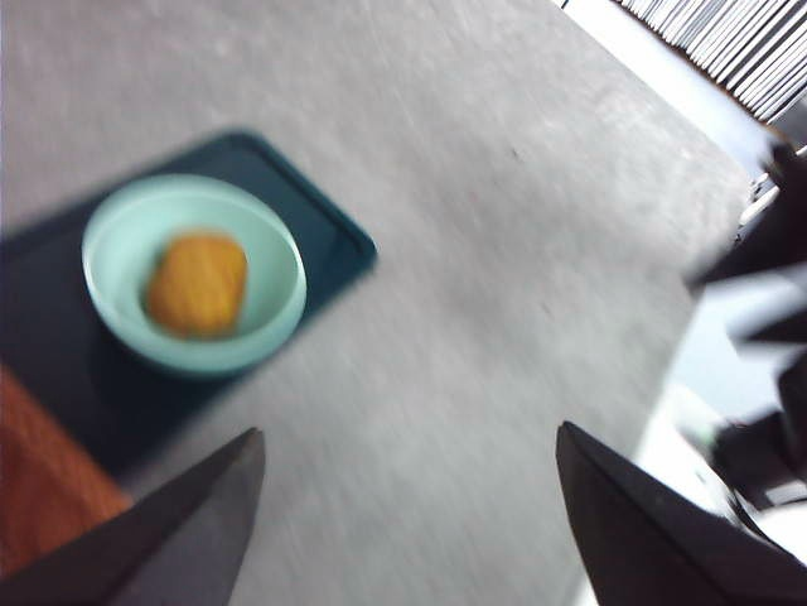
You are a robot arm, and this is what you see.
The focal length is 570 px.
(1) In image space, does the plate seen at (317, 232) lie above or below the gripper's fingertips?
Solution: above
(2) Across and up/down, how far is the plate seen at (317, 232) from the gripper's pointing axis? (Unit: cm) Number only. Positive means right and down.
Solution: [-7.8, 3.7]
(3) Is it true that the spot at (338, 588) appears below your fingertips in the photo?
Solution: yes
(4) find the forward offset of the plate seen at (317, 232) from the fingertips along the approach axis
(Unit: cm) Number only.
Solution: 34.6
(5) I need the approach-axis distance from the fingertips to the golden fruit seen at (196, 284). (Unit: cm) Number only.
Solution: 22.1
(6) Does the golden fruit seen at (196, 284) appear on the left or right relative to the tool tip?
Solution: left
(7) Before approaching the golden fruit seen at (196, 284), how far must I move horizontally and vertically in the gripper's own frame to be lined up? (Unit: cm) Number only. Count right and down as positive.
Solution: [-13.1, 3.9]
